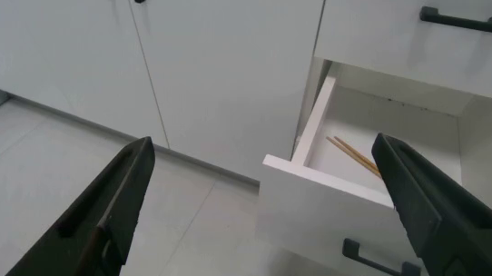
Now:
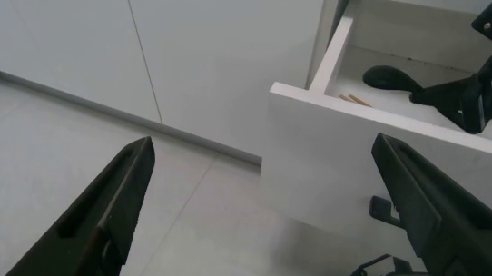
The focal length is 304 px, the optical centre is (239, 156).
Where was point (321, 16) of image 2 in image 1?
[309, 75]
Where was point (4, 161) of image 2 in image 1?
[24, 181]
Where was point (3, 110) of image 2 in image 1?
[21, 131]
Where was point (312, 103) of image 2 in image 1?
[295, 176]
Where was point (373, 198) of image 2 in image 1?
[345, 240]
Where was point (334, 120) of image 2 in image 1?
[312, 188]
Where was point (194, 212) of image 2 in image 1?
[199, 230]
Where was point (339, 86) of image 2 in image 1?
[325, 128]
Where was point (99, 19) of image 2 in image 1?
[114, 62]
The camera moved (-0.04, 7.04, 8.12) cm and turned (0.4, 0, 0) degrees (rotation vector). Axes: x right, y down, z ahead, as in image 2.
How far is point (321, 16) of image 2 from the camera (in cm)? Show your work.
In image 1: (309, 75)
Lens distortion: small
Corrected for the turn = (309, 75) rotated by (-0.4, 0, 0) degrees = (309, 77)
Parallax in y = 77 - 16 = 61 px
Pixels from centre = 77 - 156 = -79 px
Depth = (focal length · move down - pixels from centre · move ahead) / parallax = (304 · 7.04 - (-79) · 8.12) / 61 = (2140.16 - (-641.48)) / 61 = 2781.64 / 61 = 45.6 cm
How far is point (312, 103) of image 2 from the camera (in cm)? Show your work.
In image 1: (295, 176)
Lens distortion: small
Corrected for the turn = (295, 176) rotated by (-0.4, 0, 0) degrees = (295, 178)
Parallax in y = 178 - 103 = 75 px
Pixels from centre = 178 - 156 = 22 px
Depth = (focal length · move down - pixels from centre · move ahead) / parallax = (304 · 7.04 - 22 · 8.12) / 75 = (2140.16 - 178.64) / 75 = 1961.52 / 75 = 26.2 cm
